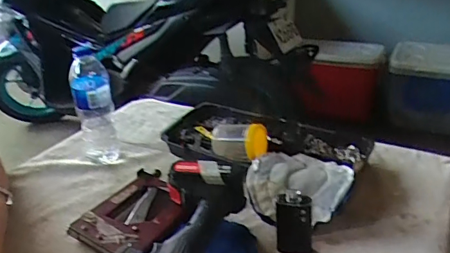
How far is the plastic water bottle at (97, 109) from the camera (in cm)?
79.7
